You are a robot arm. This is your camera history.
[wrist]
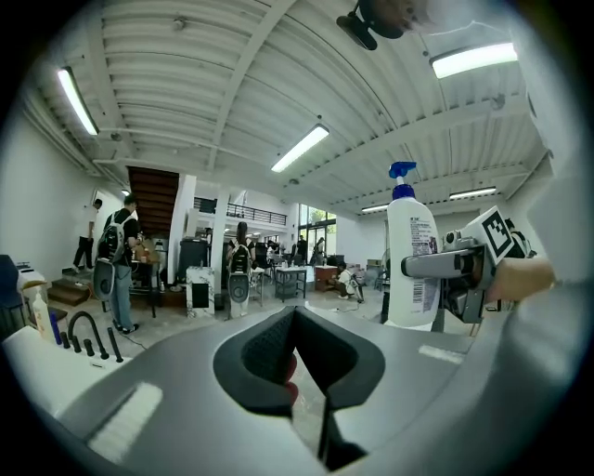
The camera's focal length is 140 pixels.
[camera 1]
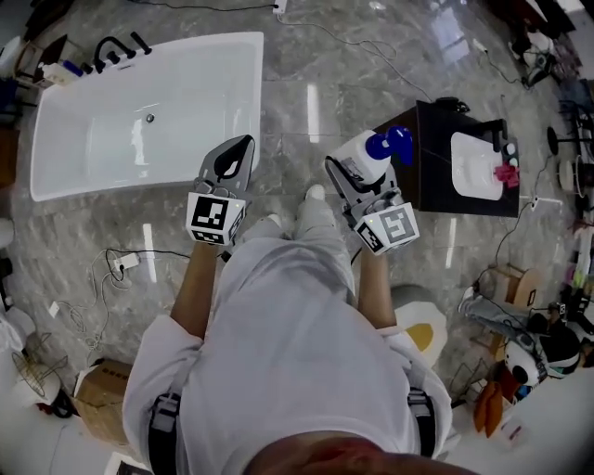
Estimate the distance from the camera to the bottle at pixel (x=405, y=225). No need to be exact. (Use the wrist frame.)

16 centimetres.

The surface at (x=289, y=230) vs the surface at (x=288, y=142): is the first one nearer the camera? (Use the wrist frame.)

No.

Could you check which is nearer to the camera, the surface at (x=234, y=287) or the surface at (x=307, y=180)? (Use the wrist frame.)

The surface at (x=234, y=287).

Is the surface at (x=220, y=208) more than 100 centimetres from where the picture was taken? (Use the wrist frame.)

Yes.

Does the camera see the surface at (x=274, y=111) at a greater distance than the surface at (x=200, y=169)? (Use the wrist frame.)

No.

